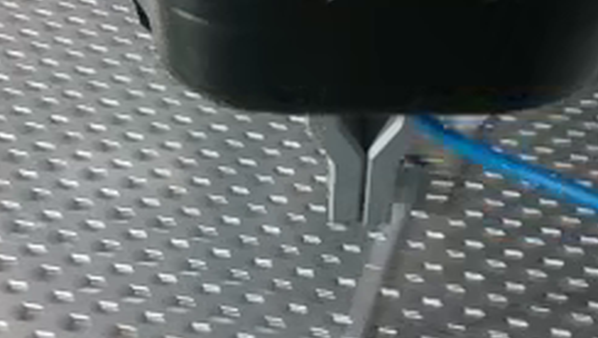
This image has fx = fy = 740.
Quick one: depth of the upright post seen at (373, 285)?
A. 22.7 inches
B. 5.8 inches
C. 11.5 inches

C

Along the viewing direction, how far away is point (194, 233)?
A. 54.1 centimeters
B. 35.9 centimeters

B

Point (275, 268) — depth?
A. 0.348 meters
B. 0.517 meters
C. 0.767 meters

A

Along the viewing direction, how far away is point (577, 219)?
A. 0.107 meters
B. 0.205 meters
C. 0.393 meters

C

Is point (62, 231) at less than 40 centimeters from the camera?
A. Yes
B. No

A

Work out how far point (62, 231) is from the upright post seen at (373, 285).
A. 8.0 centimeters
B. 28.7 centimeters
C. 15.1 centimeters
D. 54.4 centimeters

C

